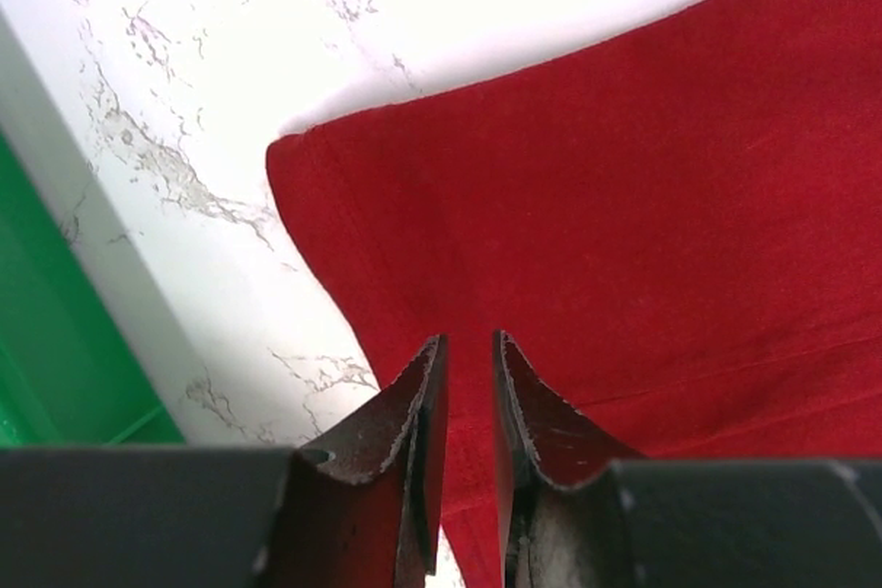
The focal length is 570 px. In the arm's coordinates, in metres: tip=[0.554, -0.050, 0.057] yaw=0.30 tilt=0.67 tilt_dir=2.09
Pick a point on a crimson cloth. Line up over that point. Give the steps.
Crimson cloth: at (684, 204)
Where the gripper would land: (487, 308)
Offset right in the image ~ 0.059 m
Offset up in the image ~ 0.034 m
Image right, in the arm's axes = (cos(yaw), sin(yaw)) = (cos(0.30), sin(0.30)) = (0.955, 0.296)
Image up, in the arm's axes = (-sin(yaw), cos(yaw)) = (-0.296, 0.955)
Move = offset right * image right + offset up * image up = 0.059 * (0.955, 0.296) + 0.034 * (-0.296, 0.955) = (0.046, 0.050) m
Target = tip + move = (0.554, -0.050) + (0.046, 0.050) = (0.600, 0.000) m
Length of the move = sqrt(0.046**2 + 0.050**2) = 0.068 m
Already lined up (within 0.02 m)? 0.068 >= 0.02, so no
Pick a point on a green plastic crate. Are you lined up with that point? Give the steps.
Green plastic crate: at (76, 386)
Where the gripper would land: (487, 308)
Offset right in the image ~ -0.125 m
Offset up in the image ~ -0.020 m
Image right, in the arm's axes = (cos(yaw), sin(yaw)) = (cos(0.30), sin(0.30)) = (0.955, 0.296)
Image up, in the arm's axes = (-sin(yaw), cos(yaw)) = (-0.296, 0.955)
Move = offset right * image right + offset up * image up = -0.125 * (0.955, 0.296) + (-0.020) * (-0.296, 0.955) = (-0.113, -0.056) m
Target = tip + move = (0.554, -0.050) + (-0.113, -0.056) = (0.441, -0.106) m
Length of the move = sqrt((-0.113)**2 + (-0.056)**2) = 0.126 m
Lined up (within 0.02 m)? 0.126 >= 0.02, so no
